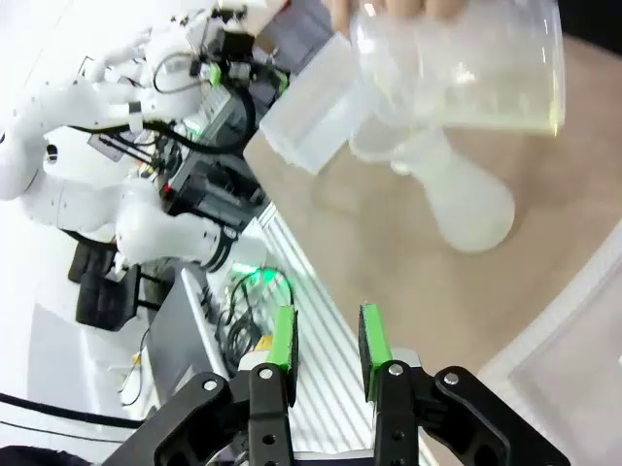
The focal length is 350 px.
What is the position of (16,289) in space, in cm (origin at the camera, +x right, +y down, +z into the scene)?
(-234.0, 39.9, 203.9)

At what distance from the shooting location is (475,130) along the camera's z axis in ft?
1.545

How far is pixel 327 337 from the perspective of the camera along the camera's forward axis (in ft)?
2.322

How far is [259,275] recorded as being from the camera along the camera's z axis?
0.890 metres

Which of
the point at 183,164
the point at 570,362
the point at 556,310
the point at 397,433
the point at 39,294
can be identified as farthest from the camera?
the point at 39,294

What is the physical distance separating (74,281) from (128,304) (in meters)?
0.869

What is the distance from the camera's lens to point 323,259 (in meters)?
0.593

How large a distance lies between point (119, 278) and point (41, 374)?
1859 mm

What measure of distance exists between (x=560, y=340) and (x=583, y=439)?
11.7cm

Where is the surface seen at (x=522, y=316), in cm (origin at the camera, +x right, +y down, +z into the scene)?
(23.7, 8.7, 34.5)

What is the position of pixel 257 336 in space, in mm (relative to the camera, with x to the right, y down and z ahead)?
(-135, 233, 816)

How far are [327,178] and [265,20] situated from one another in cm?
113.7

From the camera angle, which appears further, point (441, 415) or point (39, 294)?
point (39, 294)

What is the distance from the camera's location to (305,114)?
779 millimetres

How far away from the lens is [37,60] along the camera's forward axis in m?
2.709

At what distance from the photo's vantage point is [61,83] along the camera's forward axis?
485 mm

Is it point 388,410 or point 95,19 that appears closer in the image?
point 388,410

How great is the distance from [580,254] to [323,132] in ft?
1.536

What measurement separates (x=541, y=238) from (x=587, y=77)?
267mm

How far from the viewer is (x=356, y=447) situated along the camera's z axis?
56.4 cm

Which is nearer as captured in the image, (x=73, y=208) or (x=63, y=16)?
(x=73, y=208)

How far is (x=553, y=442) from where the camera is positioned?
26.3 cm

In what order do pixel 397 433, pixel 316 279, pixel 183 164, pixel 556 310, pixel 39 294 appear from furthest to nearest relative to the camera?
1. pixel 39 294
2. pixel 183 164
3. pixel 316 279
4. pixel 556 310
5. pixel 397 433
